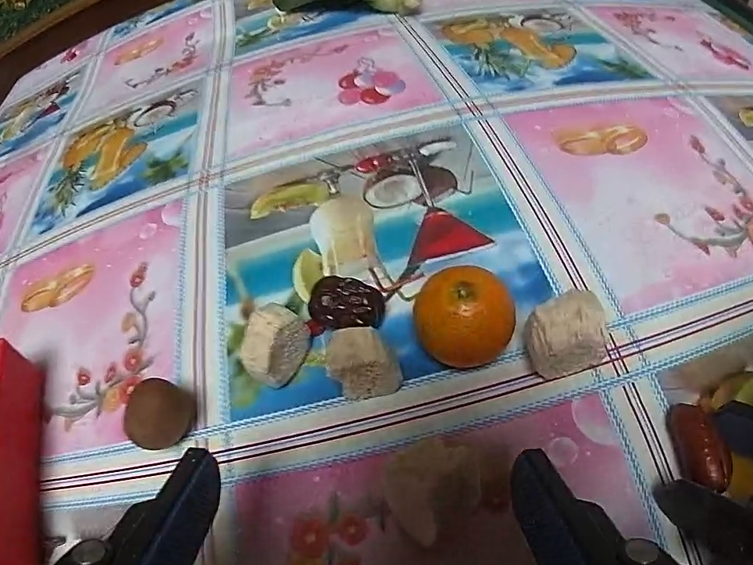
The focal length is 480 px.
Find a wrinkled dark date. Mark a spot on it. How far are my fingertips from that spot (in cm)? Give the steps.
Where the fingertips would meet: at (365, 452), depth ≈ 13.1 cm
Wrinkled dark date: at (346, 302), depth ≈ 16.0 cm
Forward = object depth - fingertip depth = 16.0 - 13.1 = 2.9 cm
Right of the fingertips ≈ -0.6 cm
Down from the fingertips ≈ -4.3 cm
Straight-line distance = √(forward² + right² + down²) = √(2.9² + (-0.6)² + (-4.3)²) = 5.2 cm
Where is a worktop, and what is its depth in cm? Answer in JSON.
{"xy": [669, 205], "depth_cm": 18.0}
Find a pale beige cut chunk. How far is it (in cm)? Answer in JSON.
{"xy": [430, 490], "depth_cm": 13.6}
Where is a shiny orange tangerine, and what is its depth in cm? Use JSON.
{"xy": [463, 316], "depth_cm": 13.9}
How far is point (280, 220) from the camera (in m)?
0.208
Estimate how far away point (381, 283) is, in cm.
18.1
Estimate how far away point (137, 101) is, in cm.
31.6
